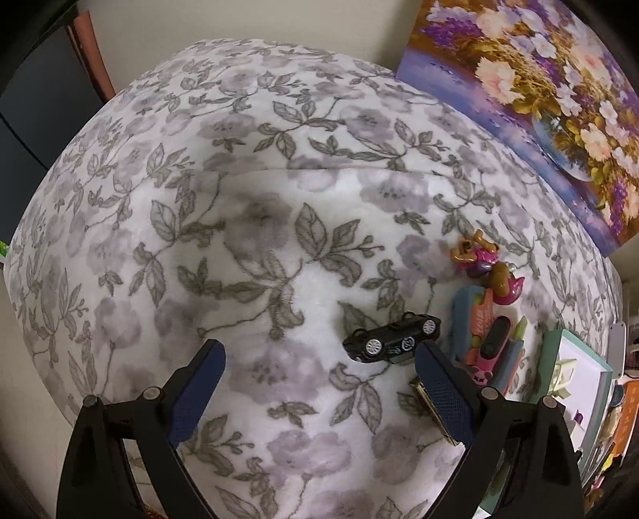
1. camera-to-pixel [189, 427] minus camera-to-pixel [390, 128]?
-18.6 cm.
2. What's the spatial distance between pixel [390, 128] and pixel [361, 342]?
25.0 cm.
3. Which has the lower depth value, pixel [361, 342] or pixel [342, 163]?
Pixel [361, 342].
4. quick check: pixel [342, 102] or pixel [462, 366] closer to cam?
Pixel [462, 366].
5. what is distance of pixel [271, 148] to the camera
22.9 cm.
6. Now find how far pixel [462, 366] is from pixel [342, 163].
22.0 cm.
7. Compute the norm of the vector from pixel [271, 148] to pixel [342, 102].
12.5 cm.
